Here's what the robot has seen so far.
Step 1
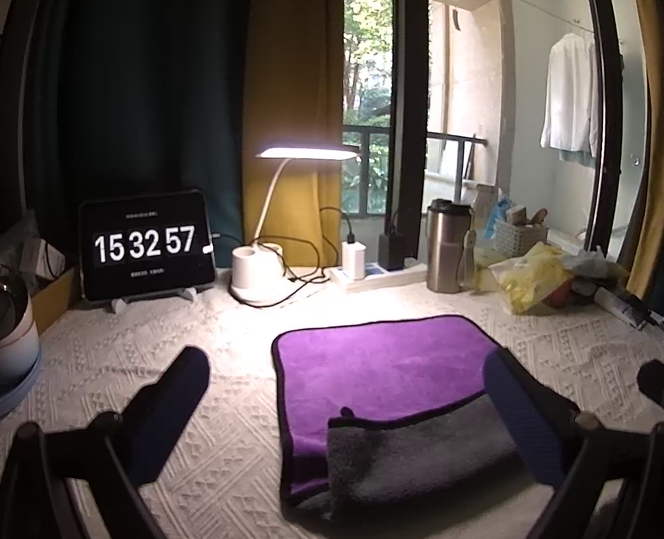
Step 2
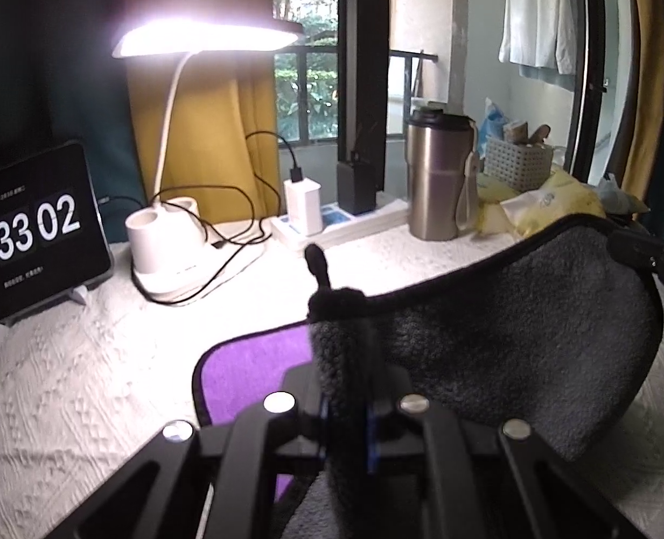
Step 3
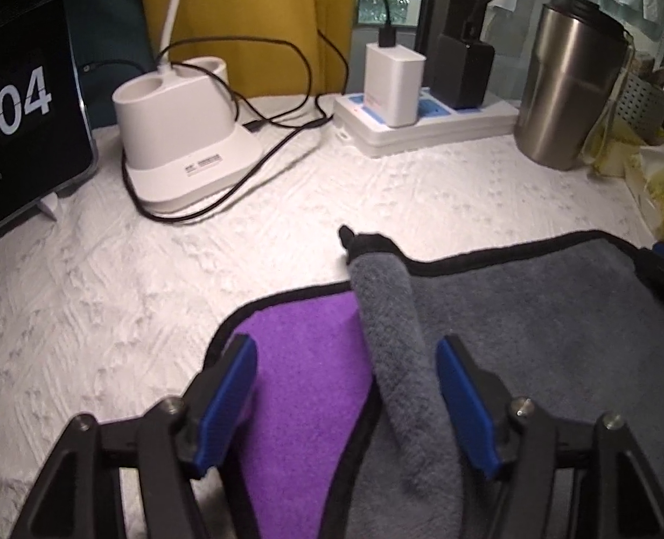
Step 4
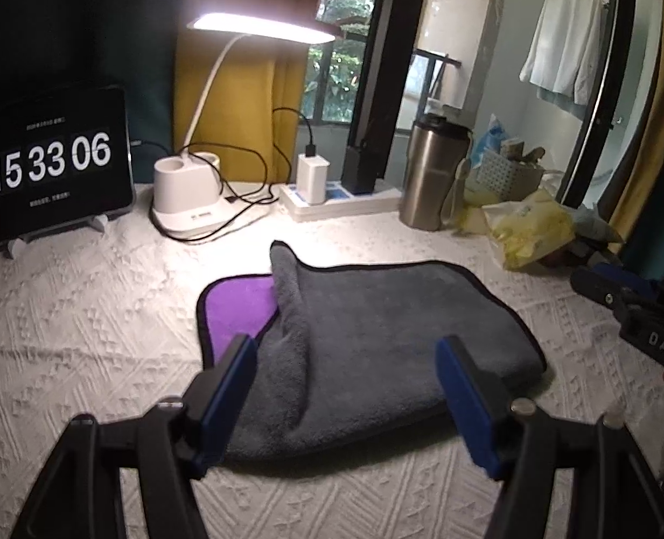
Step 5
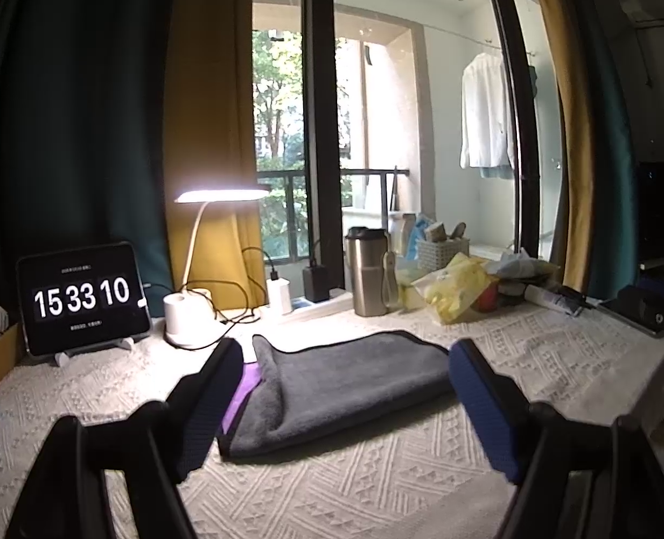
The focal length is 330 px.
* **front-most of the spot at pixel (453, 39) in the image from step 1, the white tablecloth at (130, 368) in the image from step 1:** The white tablecloth at (130, 368) in the image from step 1
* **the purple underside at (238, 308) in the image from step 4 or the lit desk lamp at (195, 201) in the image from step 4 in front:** The purple underside
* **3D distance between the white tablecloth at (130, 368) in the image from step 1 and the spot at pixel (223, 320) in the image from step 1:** 17 cm
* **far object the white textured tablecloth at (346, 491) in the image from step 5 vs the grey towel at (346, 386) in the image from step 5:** The grey towel
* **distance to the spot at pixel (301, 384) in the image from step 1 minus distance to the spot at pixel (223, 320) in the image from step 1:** -13 cm
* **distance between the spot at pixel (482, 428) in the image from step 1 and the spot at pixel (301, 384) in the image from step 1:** 20 cm
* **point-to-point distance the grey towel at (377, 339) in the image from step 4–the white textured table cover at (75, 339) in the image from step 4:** 27 cm
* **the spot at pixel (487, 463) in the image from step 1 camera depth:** 22 cm
